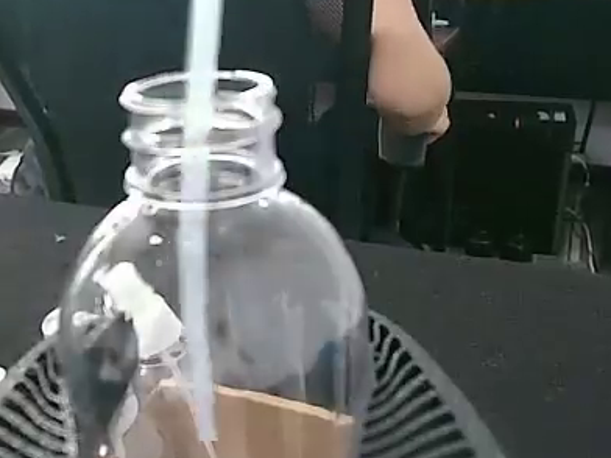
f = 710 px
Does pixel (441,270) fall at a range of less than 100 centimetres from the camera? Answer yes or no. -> Yes.
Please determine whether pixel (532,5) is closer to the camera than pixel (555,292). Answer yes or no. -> No.
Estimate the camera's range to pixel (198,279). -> Maybe 10.0 centimetres.
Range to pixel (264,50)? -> It's 67.5 centimetres away.
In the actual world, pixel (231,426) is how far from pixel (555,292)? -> Roughly 38.8 centimetres.
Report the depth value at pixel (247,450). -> 10.3 centimetres, roughly.
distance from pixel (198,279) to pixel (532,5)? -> I'd say 189.5 centimetres.
